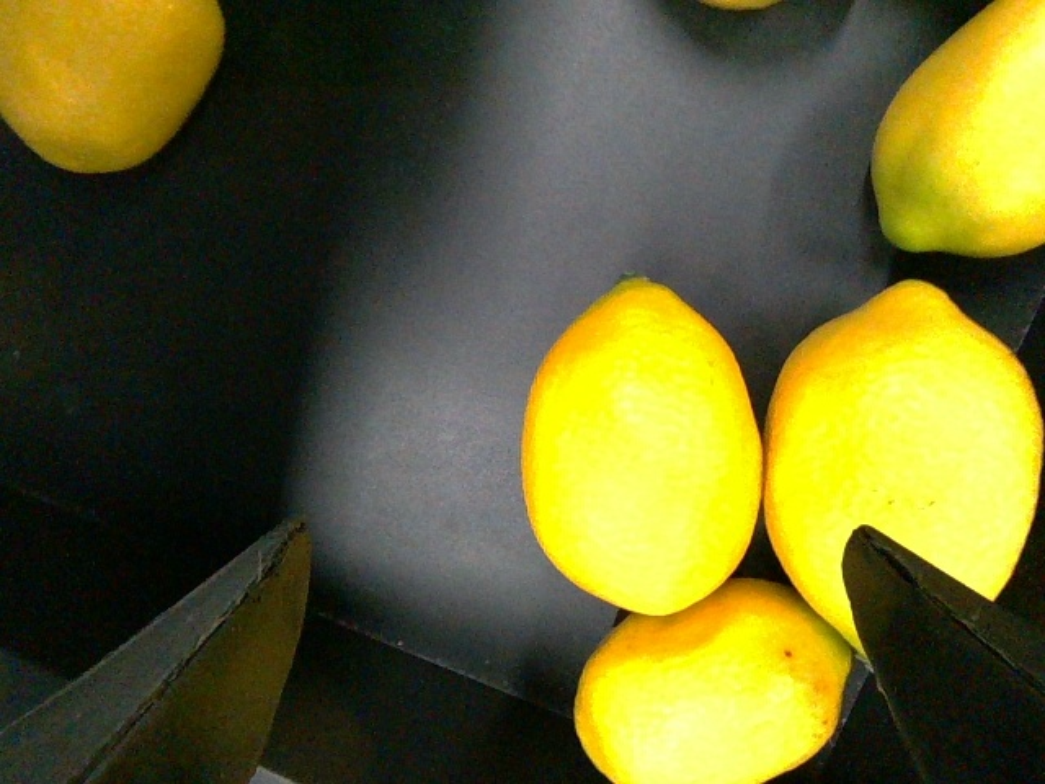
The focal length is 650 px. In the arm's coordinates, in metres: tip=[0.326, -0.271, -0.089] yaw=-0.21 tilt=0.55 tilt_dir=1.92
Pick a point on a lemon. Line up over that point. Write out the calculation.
Lemon: at (640, 432)
Spot straight below the gripper: (625, 485)
Gap right in the picture: about 0.002 m
Gap up in the picture: about 0.013 m
Picture right, in the arm's axes = (cos(yaw), sin(yaw)) = (cos(-0.21), sin(-0.21)) = (0.978, -0.208)
Picture up, in the arm's axes = (-sin(yaw), cos(yaw)) = (0.208, 0.978)
Move = gap right * picture right + gap up * picture up = 0.002 * (0.978, -0.208) + 0.013 * (0.208, 0.978) = (0.005, 0.012) m
Target = tip + move = (0.326, -0.271) + (0.005, 0.012) = (0.331, -0.259) m
Length of the move = sqrt(0.005^2 + 0.012^2) = 0.013 m
Lined up before the move (within 0.02 m)? 0.013 < 0.02, so yes
